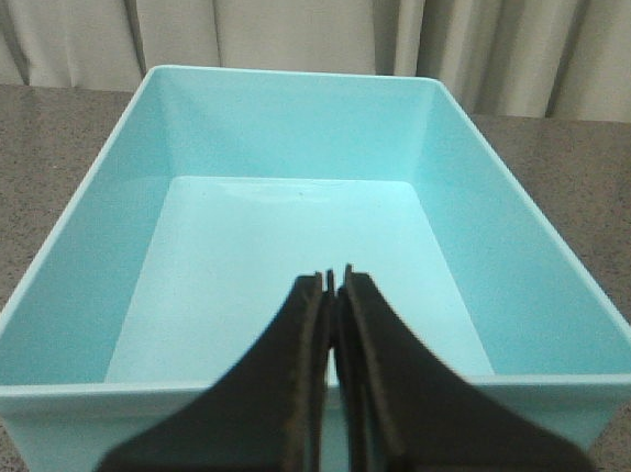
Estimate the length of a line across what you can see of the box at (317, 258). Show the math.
Real size ≈ 23.3 cm
Opposite edges: (25, 273), (566, 246)
Apparent size = sqrt((566 - 25)^2 + (273 - 246)^2) = 542 px
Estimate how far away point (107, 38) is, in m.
0.60
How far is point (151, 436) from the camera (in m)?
0.06
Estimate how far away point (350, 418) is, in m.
0.10
